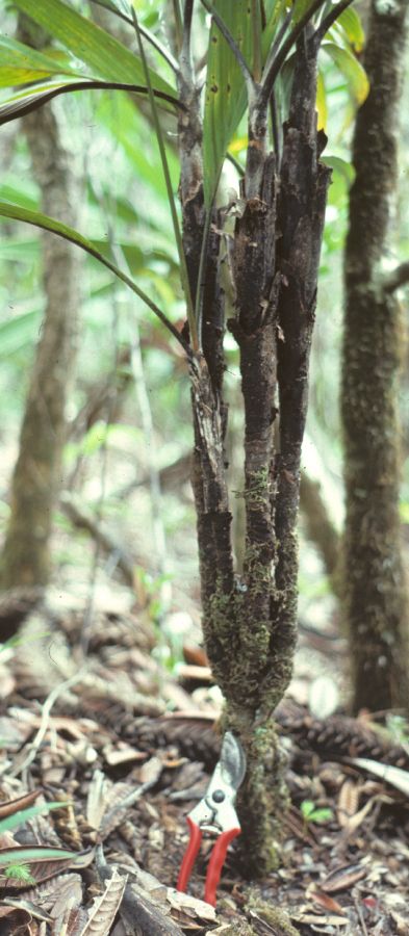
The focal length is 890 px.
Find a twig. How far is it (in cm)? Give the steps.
Pixel: (46, 719)
Opposite edges: (15, 776), (81, 667)
Apparent span = √((81 - 15)² + (776 - 667)²) = 127 px
Physical span ≈ 20.8 cm
Distance from the camera = focal length × physical span / apparent span = 890 × 20.8 / 127 = 145.8 cm
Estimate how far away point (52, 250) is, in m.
2.00
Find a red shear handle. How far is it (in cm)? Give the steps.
Pixel: (218, 863)
Opposite edges: (206, 903), (229, 829)
Apparent span = √((229 - 206)² + (903 - 829)²) = 77 px
Physical span ≈ 9.4 cm
Distance from the camera = focal length × physical span / apparent span = 890 × 9.4 / 77 = 108.6 cm
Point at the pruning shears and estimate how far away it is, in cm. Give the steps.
Pixel: (216, 816)
Opposite edges: (206, 902), (235, 737)
Apparent span = √((235 - 206)² + (902 - 737)²) = 168 px
Physical span ≈ 20.9 cm
Distance from the camera = focal length × physical span / apparent span = 890 × 20.9 / 168 = 110.7 cm
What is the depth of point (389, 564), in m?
1.63
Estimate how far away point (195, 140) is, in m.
1.04
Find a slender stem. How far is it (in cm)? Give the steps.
Pixel: (170, 190)
Opposite edges: (132, 6), (198, 346)
Apparent span = √((198 - 132)² + (346 - 6)²) = 346 px
Physical span ≈ 39.6 cm
Distance from the camera = focal length × physical span / apparent span = 890 × 39.6 / 346 = 101.9 cm
